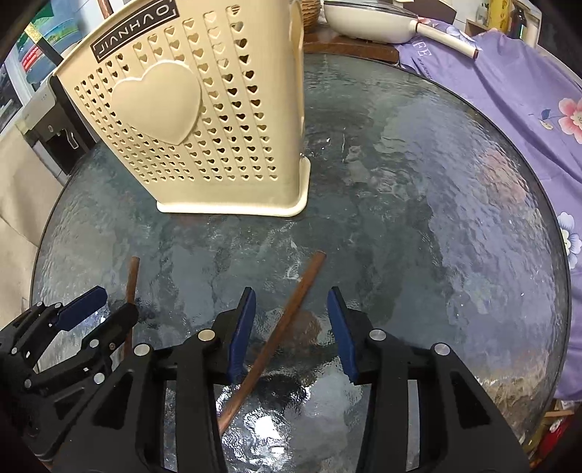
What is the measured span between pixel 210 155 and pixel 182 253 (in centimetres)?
8.0

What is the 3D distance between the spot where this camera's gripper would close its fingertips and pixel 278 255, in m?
0.030

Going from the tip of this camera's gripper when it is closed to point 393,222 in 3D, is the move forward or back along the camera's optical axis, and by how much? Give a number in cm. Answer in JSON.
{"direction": "forward", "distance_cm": 2.2}

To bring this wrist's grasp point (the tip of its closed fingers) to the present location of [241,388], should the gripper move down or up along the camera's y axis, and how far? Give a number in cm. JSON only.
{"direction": "down", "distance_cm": 5.3}

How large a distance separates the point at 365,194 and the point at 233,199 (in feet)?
0.323

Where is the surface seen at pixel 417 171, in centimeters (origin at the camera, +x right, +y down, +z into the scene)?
(11.4, -5.6, 17.3)

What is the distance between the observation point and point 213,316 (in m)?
0.130

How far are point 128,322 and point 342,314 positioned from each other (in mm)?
139

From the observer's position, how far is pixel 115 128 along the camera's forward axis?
0.300ft

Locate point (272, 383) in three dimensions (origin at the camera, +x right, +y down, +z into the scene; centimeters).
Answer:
(-1.0, 8.5, 10.8)

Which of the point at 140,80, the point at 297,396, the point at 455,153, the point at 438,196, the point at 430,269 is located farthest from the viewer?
the point at 455,153

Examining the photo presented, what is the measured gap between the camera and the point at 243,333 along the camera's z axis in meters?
0.084

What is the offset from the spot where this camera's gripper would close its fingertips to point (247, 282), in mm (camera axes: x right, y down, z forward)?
(-29, -6, 10)

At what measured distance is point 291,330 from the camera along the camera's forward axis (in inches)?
4.83

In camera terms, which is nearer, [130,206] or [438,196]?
[438,196]

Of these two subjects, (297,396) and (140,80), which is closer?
(140,80)

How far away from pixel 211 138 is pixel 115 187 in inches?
8.10

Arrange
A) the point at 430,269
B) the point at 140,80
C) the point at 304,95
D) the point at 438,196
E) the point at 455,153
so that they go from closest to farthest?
the point at 140,80
the point at 430,269
the point at 438,196
the point at 455,153
the point at 304,95

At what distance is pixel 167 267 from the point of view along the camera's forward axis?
0.150 m

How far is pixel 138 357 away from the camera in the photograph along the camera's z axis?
5.7 centimetres

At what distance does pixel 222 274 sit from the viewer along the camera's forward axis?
5.66 inches

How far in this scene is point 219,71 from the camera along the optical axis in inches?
2.68

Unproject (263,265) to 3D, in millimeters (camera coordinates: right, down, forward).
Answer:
(-18, 20, 144)

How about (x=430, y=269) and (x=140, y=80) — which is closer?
(x=140, y=80)

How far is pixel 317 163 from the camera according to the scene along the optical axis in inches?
7.28

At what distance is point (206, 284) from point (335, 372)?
9.9 cm

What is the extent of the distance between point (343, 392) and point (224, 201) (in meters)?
0.149
